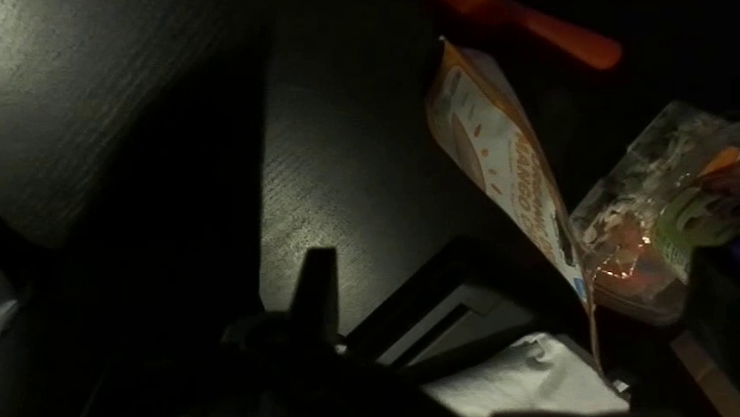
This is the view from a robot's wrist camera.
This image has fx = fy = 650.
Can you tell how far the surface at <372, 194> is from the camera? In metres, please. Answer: 0.504 metres.
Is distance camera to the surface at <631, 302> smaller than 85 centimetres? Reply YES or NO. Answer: YES
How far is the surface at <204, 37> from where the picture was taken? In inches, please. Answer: Around 15.8 inches.
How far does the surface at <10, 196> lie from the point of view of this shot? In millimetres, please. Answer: The surface at <10, 196> sits about 440 millimetres away.
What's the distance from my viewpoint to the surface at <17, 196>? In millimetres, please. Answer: Depth: 442 millimetres.
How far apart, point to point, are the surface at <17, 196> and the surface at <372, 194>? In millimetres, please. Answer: Close to 244 millimetres.
